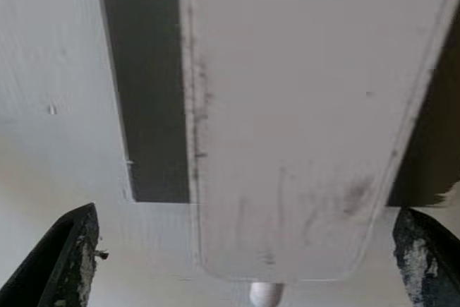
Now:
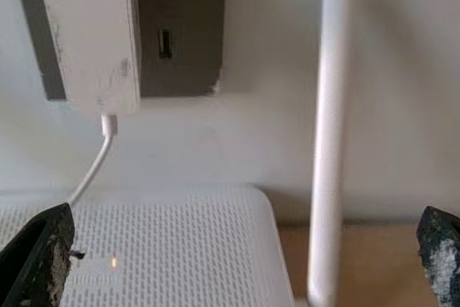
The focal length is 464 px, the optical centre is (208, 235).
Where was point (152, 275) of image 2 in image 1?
out of view
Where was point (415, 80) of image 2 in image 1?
out of view
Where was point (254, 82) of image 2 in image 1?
out of view
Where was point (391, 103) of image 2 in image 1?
out of view
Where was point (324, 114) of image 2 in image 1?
out of view
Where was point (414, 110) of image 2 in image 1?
out of view
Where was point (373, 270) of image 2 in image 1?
out of view
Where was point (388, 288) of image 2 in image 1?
out of view
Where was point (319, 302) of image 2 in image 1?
out of view
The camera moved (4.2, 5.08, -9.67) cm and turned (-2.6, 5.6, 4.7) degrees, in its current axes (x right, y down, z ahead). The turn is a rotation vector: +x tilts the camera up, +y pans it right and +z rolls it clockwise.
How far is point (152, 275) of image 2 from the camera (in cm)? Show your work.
Same point in image 1: out of view, so can't triangulate
Depth by eye: about 22.5 cm
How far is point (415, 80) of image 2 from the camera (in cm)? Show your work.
Same point in image 1: out of view, so can't triangulate
Depth by eye: about 23.0 cm
